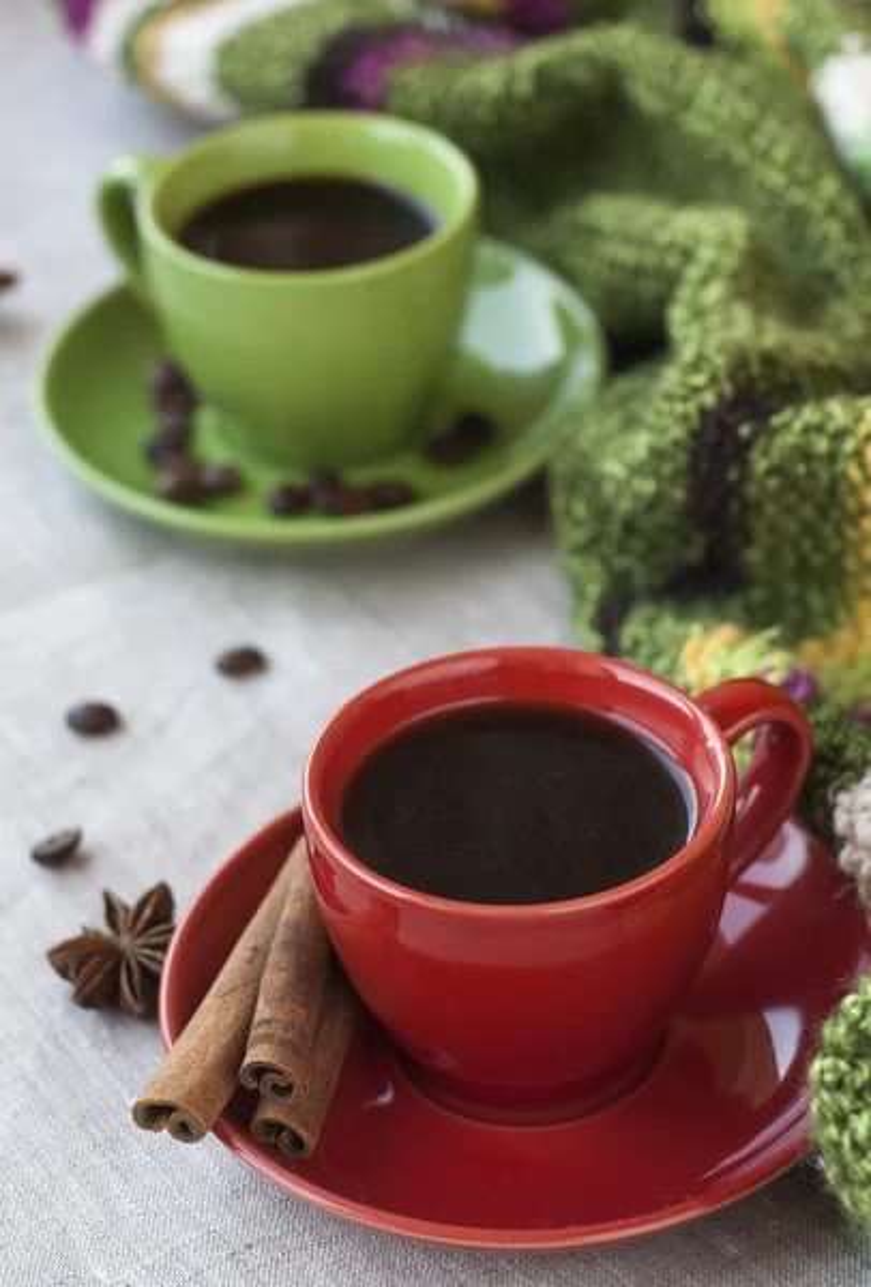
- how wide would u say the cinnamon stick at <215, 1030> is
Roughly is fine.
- Approximately 1 cm.
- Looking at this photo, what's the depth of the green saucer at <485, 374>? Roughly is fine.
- Approximately 72 cm.
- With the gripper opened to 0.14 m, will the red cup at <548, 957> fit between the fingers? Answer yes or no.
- Yes.
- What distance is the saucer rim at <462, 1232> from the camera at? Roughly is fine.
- Approximately 45 cm.
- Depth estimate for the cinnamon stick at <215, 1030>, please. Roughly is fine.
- Approximately 47 cm.
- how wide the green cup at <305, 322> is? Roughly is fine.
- Approximately 9 cm.
